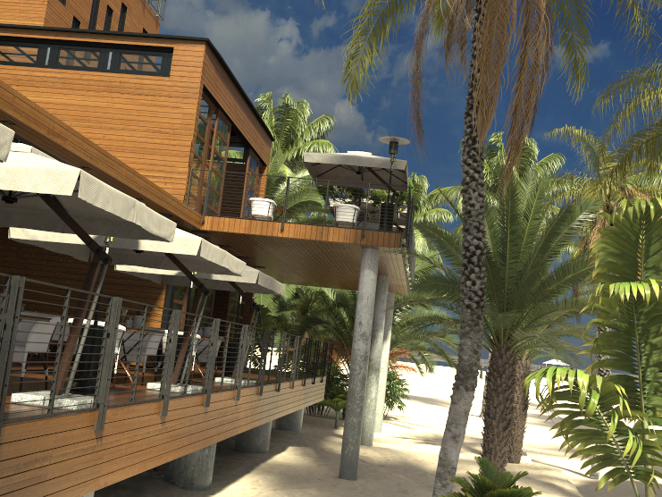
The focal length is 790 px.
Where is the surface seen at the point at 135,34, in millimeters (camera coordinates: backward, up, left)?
(-17313, 4648, 4245)

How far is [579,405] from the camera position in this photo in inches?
229

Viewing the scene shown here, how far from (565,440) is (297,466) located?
37.1ft

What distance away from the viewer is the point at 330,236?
1656cm

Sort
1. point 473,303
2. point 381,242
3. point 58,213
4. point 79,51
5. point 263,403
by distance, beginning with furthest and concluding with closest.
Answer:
point 79,51, point 381,242, point 263,403, point 473,303, point 58,213

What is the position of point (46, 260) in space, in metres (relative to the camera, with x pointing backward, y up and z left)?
(-16.92, -0.25, 6.00)

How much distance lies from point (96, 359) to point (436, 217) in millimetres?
46956

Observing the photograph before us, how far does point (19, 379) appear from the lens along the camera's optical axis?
9.60 metres

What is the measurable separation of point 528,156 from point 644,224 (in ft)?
130

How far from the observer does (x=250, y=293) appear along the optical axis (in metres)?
24.1

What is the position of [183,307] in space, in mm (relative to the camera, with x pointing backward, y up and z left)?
(-17929, -1336, 3312)

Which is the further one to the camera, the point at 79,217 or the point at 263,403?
the point at 263,403

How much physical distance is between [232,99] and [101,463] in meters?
13.9

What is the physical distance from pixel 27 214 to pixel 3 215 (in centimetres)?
27

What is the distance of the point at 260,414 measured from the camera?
557 inches

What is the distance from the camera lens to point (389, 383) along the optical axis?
32778mm

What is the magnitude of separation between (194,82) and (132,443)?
426 inches

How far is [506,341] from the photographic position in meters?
14.3

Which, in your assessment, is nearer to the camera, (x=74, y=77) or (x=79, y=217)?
(x=79, y=217)

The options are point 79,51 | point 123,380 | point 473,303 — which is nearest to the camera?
point 123,380

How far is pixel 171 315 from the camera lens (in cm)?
874

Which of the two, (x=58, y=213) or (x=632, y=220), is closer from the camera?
(x=632, y=220)

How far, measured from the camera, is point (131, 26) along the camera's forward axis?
3386 cm
